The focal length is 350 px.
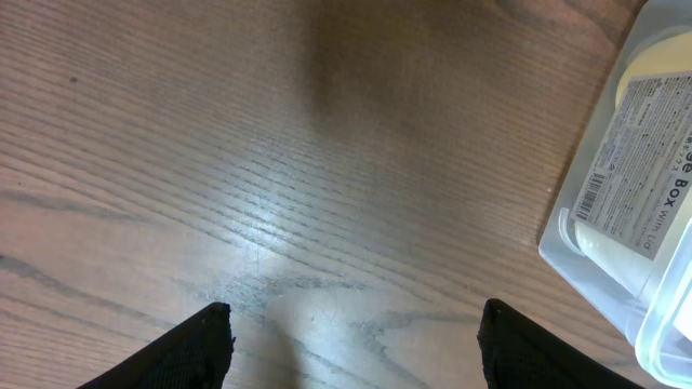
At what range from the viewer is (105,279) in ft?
0.739

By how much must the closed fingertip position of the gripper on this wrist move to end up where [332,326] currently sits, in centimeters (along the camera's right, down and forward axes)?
(-1.1, 5.6, 15.0)

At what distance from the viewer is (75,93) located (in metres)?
0.193

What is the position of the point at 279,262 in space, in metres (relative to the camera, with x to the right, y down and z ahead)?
(-0.045, 0.041, 0.229)

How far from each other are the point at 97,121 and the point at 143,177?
0.039 metres

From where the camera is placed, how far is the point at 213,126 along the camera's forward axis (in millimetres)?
203

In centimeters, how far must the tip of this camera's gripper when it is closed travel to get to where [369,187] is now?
13.0

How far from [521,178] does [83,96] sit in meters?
0.262

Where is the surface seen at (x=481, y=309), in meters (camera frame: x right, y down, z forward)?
(0.093, 0.079, 0.248)

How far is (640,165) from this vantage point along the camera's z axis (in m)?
0.169

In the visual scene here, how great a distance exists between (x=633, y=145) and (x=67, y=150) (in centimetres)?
30.8

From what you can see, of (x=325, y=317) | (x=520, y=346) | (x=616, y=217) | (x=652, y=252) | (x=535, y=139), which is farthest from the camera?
(x=325, y=317)

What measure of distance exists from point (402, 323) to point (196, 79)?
204 millimetres

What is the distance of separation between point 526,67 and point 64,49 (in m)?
0.256

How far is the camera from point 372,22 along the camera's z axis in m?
0.192

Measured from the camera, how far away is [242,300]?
23.5 cm

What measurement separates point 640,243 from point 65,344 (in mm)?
342

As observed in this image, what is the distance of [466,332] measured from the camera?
0.253 metres

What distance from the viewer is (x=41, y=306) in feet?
0.747

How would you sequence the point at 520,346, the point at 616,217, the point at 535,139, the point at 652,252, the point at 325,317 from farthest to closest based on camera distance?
1. the point at 325,317
2. the point at 535,139
3. the point at 616,217
4. the point at 652,252
5. the point at 520,346

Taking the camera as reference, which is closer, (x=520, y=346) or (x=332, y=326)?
(x=520, y=346)

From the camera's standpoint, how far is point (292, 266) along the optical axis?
0.755ft

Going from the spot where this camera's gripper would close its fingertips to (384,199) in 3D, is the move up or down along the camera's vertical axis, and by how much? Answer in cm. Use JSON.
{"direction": "up", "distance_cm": 3.3}

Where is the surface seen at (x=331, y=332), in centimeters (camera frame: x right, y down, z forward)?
(-1.3, 9.4, 24.6)

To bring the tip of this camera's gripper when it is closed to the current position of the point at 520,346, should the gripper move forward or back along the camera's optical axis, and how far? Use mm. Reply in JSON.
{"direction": "back", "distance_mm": 21}

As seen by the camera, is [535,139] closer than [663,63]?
No

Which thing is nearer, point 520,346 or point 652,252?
point 520,346
